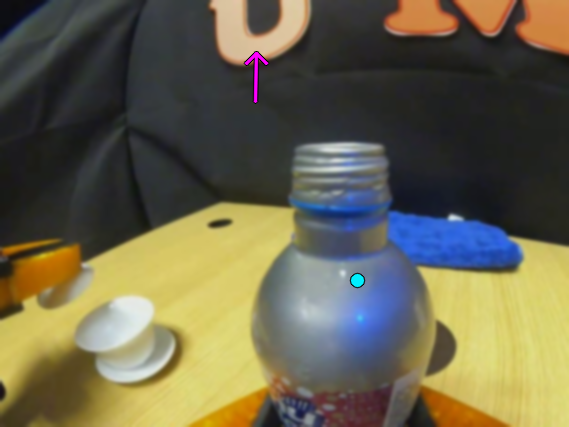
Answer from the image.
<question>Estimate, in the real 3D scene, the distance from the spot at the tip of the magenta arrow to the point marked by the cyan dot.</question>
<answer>63.8 cm</answer>
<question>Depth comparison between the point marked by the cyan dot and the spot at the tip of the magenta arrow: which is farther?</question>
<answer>the spot at the tip of the magenta arrow</answer>
